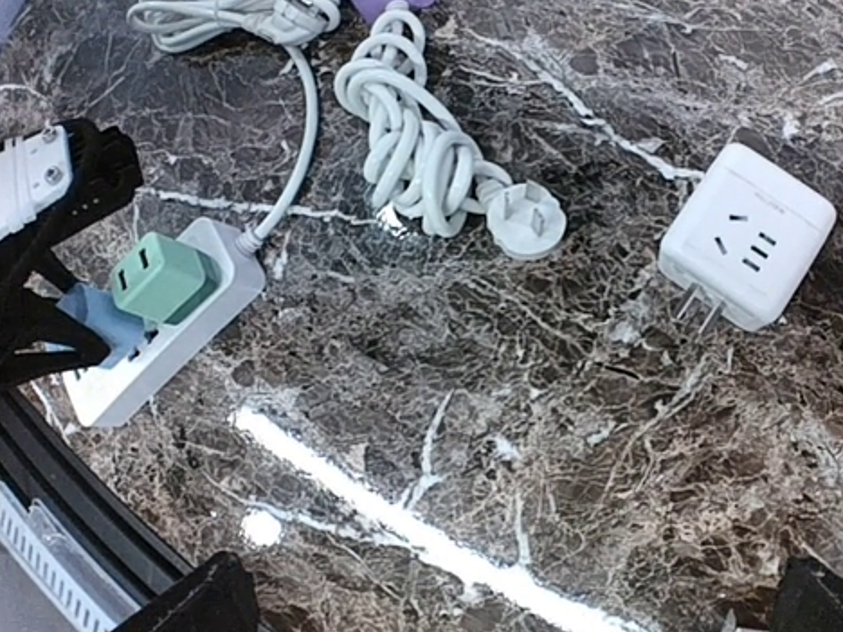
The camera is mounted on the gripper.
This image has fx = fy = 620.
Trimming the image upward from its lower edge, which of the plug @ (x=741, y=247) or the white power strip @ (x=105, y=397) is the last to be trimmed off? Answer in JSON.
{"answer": "the plug"}
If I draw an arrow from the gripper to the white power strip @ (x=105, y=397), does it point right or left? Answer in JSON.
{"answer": "left"}
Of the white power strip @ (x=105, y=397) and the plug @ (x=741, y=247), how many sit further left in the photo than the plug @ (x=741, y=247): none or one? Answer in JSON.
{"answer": "one"}
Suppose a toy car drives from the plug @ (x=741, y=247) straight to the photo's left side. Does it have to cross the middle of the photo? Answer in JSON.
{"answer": "yes"}
